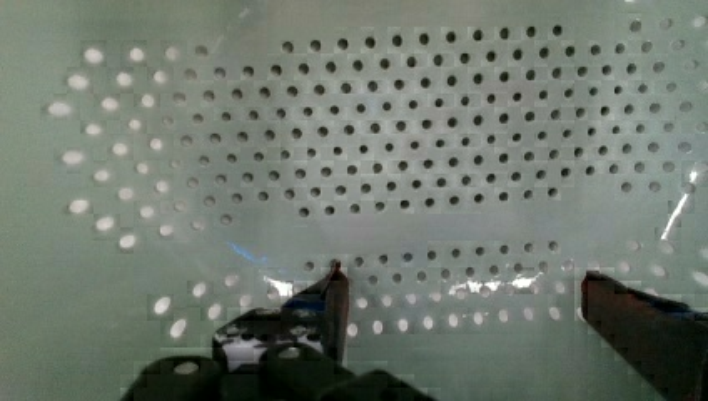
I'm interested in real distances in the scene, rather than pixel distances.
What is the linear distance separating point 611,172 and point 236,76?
132 mm

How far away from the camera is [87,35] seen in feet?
0.552

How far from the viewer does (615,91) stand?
17.6 cm

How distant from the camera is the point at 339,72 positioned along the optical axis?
0.563 feet

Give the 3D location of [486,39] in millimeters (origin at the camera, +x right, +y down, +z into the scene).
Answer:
(42, -52, 172)

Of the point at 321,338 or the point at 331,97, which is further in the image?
the point at 331,97

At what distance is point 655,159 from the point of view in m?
0.176

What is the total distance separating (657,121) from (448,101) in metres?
0.071

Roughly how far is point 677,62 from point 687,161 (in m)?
0.033

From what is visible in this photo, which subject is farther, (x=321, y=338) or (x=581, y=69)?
(x=581, y=69)

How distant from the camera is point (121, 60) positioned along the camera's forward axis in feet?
0.557

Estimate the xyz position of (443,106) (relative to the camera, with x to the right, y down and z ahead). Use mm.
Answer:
(27, -30, 174)

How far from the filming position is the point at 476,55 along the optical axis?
0.172 m

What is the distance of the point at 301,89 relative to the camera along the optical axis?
17.2 centimetres

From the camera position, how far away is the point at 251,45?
0.557 ft

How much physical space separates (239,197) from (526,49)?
0.358 feet

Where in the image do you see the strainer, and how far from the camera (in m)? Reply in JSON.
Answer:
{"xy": [351, 151], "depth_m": 0.175}

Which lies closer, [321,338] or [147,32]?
[321,338]
